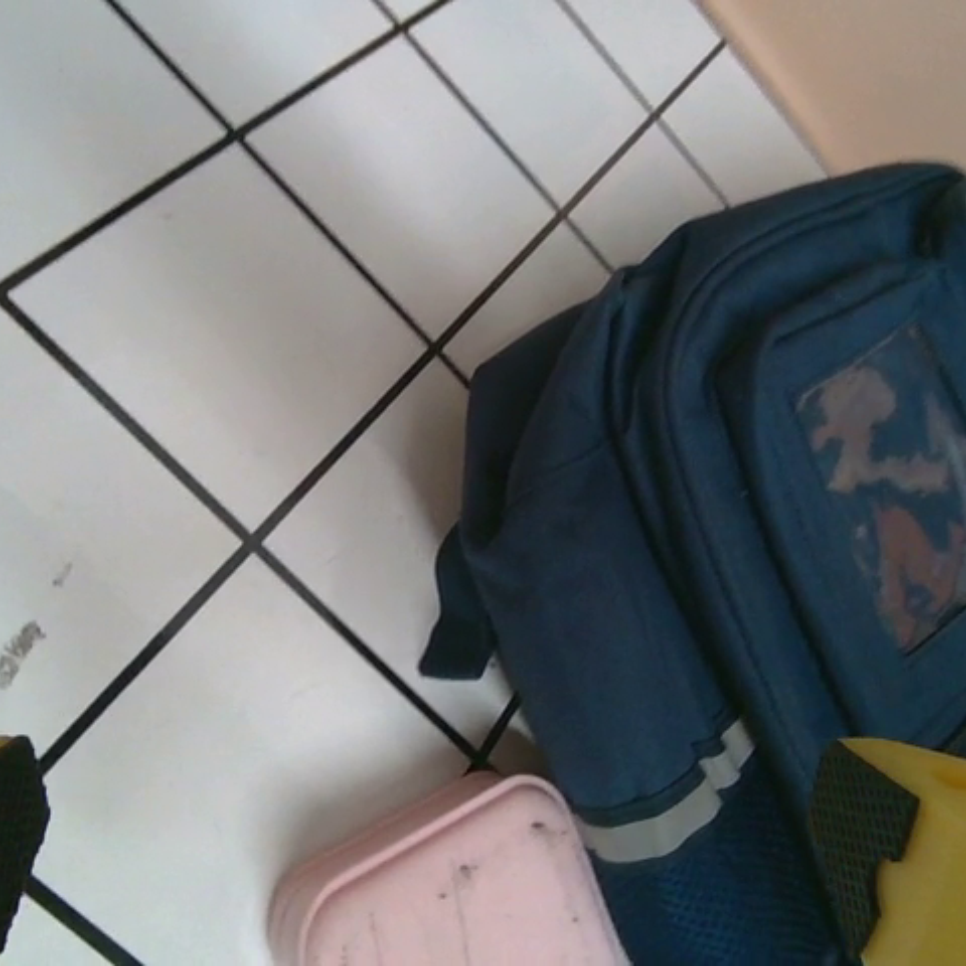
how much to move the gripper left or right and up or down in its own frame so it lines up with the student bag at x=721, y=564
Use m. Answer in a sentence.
Aligning the claw with the student bag at x=721, y=564 in the gripper frame takes 0.076 metres right and 0.035 metres down.

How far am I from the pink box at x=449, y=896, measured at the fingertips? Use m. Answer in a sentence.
Right now, the pink box at x=449, y=896 is 0.157 metres from the gripper tips.

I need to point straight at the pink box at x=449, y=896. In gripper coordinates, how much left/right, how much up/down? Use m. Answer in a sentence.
The in-plane displacement from the gripper axis to the pink box at x=449, y=896 amounts to 0.008 metres right and 0.133 metres down.

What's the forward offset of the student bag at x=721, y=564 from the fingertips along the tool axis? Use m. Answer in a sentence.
The forward distance from the fingertips along the gripper's pointing direction to the student bag at x=721, y=564 is 0.105 metres.

